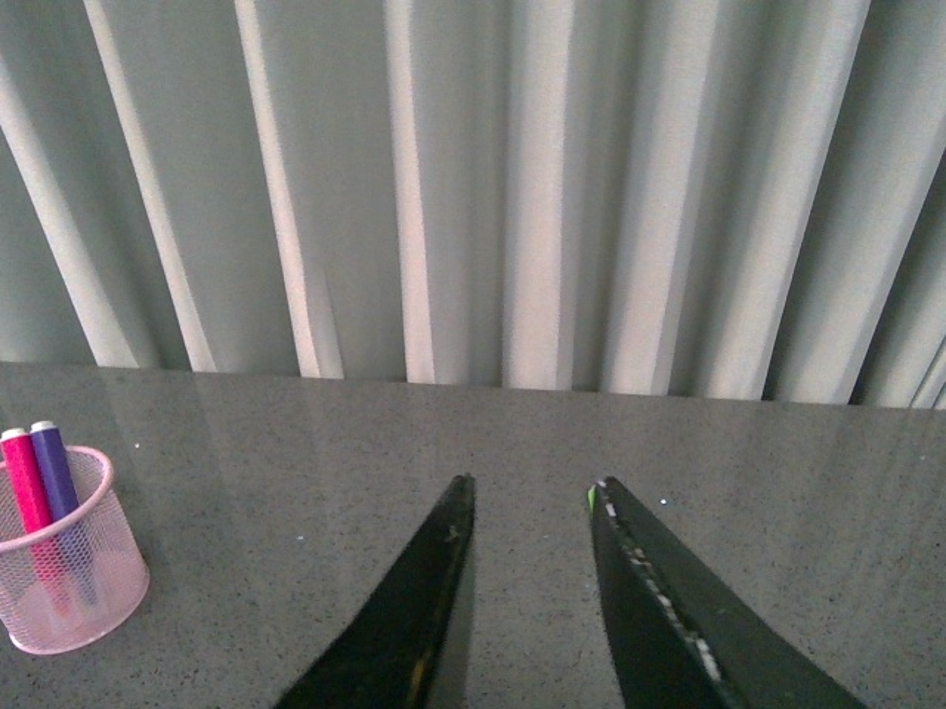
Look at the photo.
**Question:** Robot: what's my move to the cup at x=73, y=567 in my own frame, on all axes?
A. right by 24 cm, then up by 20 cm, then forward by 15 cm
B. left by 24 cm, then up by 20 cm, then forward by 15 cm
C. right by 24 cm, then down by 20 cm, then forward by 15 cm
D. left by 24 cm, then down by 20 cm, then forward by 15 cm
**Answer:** D

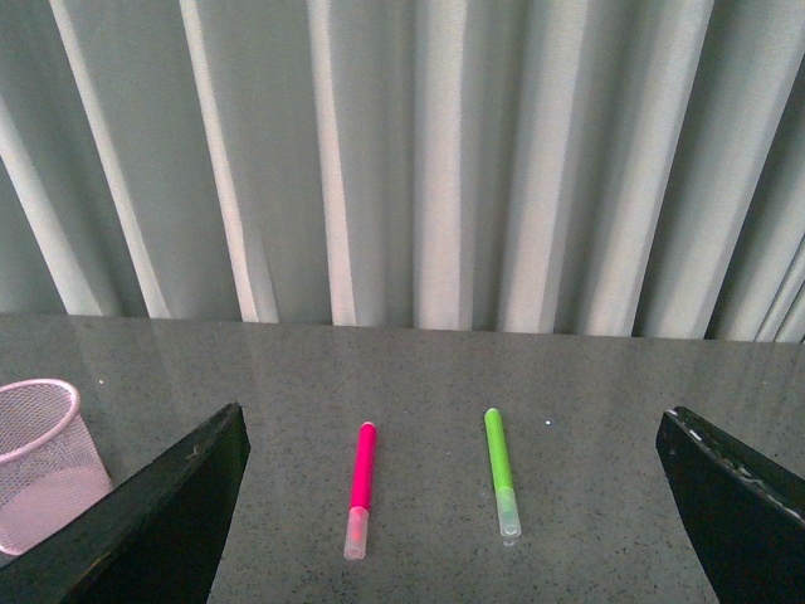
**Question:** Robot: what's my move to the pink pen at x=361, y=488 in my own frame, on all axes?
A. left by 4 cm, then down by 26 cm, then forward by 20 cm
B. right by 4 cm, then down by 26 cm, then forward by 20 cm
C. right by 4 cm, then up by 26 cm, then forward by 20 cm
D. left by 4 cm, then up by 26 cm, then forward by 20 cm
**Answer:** A

